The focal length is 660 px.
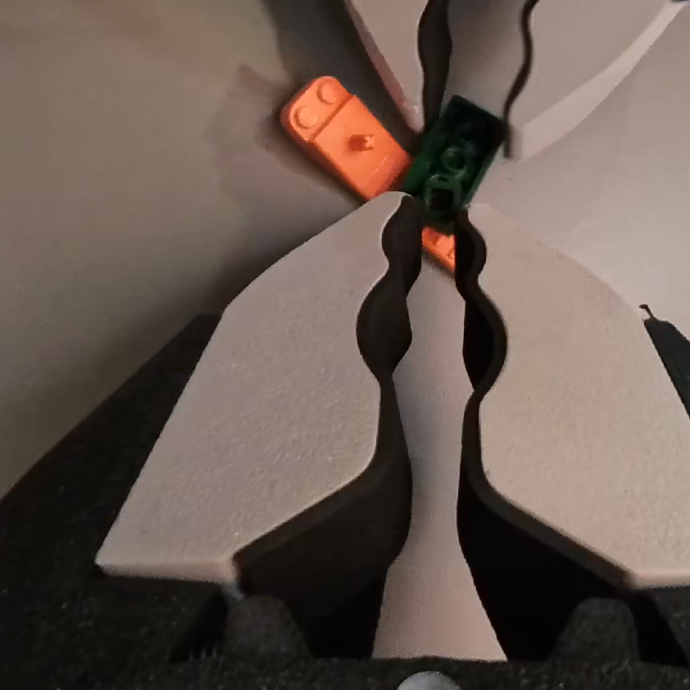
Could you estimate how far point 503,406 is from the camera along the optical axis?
0.263ft

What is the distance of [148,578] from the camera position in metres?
0.07

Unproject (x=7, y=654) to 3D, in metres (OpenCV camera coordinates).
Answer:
(-0.027, 0.025, 0.065)

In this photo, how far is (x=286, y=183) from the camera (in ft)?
0.52

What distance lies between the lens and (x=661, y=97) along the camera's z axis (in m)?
0.17

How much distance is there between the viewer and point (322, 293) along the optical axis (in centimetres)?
10.0

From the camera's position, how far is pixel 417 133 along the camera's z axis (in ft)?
0.53

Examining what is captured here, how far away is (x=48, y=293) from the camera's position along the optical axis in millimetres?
154

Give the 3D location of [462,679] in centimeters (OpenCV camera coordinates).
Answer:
(1.0, 2.5, 5.4)

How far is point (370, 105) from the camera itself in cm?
16.2

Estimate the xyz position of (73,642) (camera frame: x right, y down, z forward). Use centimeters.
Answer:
(-2.2, 2.5, 6.5)

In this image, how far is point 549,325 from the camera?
0.09m
